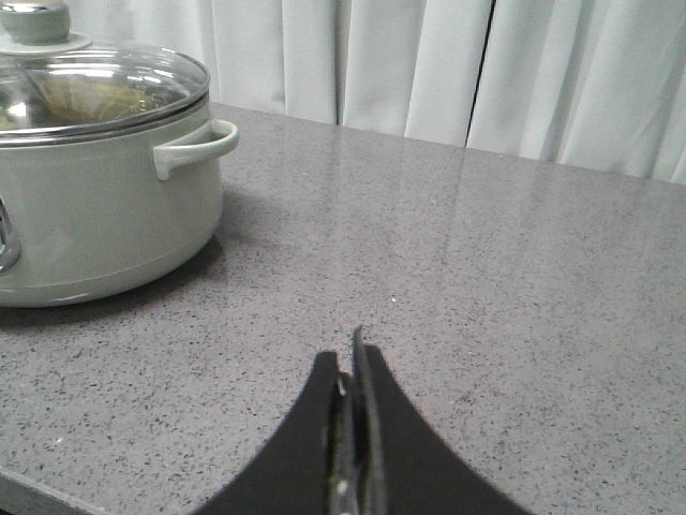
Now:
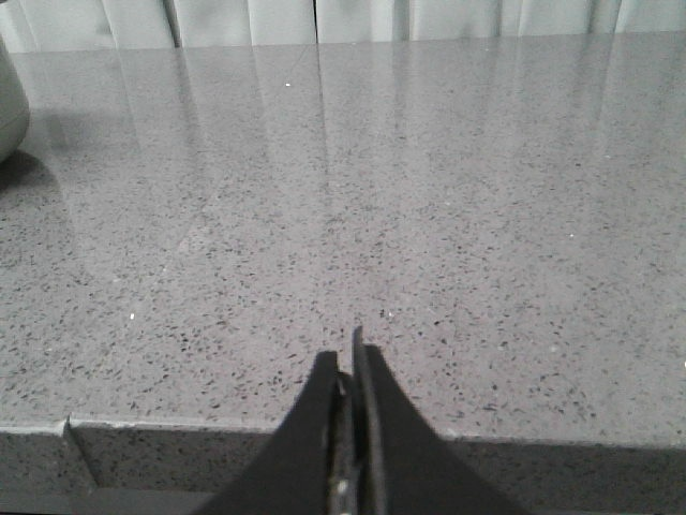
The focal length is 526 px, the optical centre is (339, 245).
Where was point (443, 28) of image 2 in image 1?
[593, 158]
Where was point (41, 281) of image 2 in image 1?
[222, 399]
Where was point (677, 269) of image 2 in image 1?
out of view
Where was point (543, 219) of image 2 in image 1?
[658, 457]
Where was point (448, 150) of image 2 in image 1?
[577, 335]
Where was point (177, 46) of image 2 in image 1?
[337, 124]
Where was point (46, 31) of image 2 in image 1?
[231, 88]
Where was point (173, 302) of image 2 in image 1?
hidden
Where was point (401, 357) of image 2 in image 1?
out of view
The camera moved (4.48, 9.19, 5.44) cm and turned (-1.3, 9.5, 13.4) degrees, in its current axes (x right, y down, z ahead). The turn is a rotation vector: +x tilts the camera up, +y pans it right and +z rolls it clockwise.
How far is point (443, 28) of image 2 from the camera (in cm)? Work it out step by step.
Match in image 1: (593, 158)
Lens distortion: small
Corrected for the turn = (593, 158) rotated by (1.3, -9.5, -13.4) degrees = (468, 108)
Shift in y = 108 - 28 = 80 px
Pixels from centre = 108 - 245 = -137 px
Depth = (focal length * move down - pixels from centre * move ahead) / shift = (526 * 9.19 - (-137) * 5.44) / 80 = (4833.94 - (-745.28)) / 80 = 5579.22 / 80 = 69.7 cm
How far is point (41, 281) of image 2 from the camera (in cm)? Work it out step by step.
Match in image 1: (222, 399)
Lens distortion: small
Corrected for the turn = (222, 399) rotated by (1.3, -9.5, -13.4) degrees = (168, 427)
Shift in y = 427 - 281 = 146 px
Pixels from centre = 427 - 245 = 182 px
Depth = (focal length * move down - pixels from centre * move ahead) / shift = (526 * 9.19 - 182 * 5.44) / 146 = (4833.94 - 990.08) / 146 = 3843.86 / 146 = 26.3 cm
